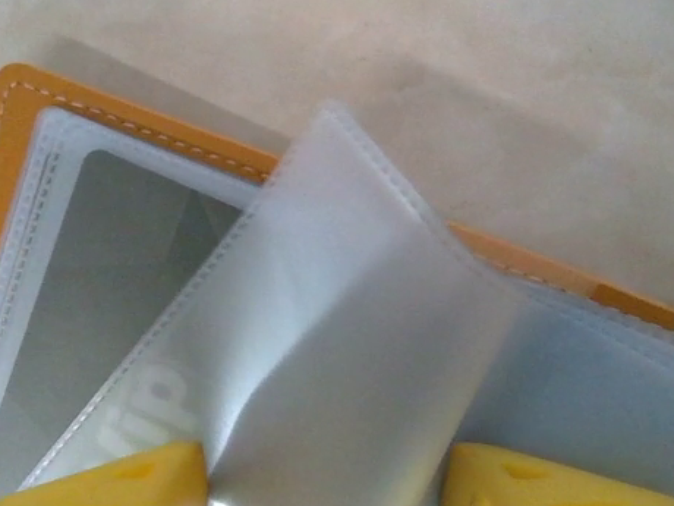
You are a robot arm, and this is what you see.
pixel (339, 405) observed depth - 0.089 metres
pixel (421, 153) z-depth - 0.093 metres
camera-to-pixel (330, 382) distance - 0.089 metres
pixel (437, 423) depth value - 0.087 metres
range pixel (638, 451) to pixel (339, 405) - 0.043 metres
